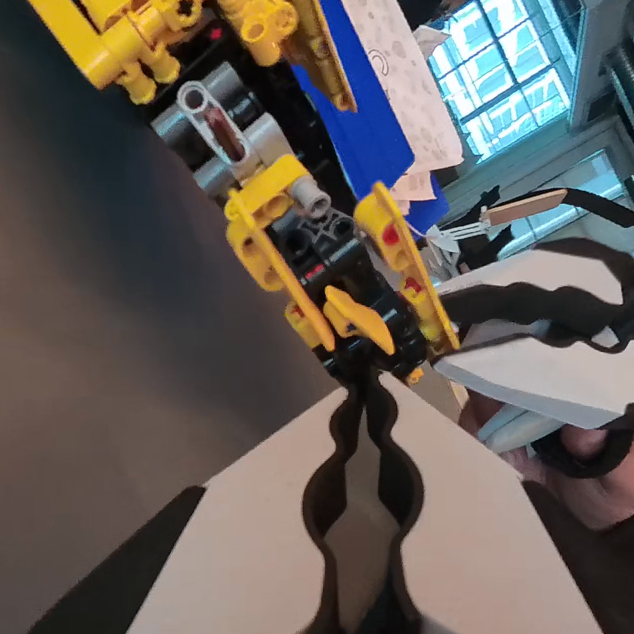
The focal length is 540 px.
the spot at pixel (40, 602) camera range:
12 centimetres
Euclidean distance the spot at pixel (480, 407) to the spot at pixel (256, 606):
21 centimetres
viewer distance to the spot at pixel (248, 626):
6 centimetres
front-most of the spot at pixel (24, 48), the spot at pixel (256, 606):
the spot at pixel (256, 606)
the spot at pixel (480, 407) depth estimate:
25 centimetres
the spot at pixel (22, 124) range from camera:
23 centimetres
